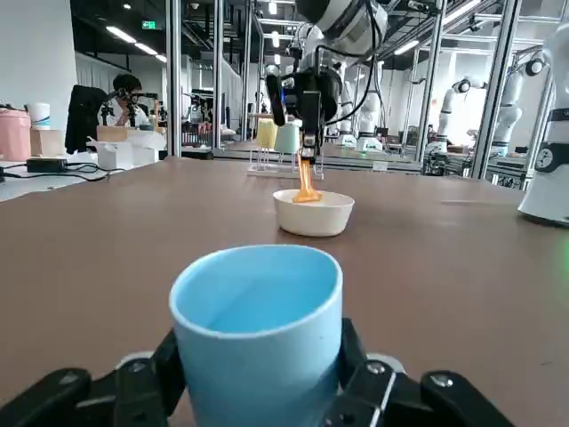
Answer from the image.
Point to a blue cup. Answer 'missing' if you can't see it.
(255, 334)
